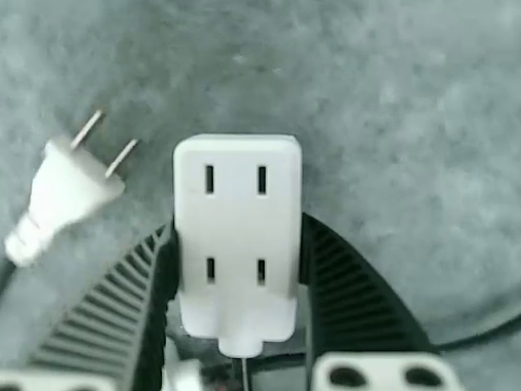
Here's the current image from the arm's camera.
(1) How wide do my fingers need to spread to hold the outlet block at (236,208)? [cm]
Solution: 3.0 cm
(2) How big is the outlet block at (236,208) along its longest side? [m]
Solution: 0.058 m
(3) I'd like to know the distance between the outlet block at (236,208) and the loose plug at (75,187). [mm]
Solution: 60 mm
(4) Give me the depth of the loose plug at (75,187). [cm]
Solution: 14.3 cm
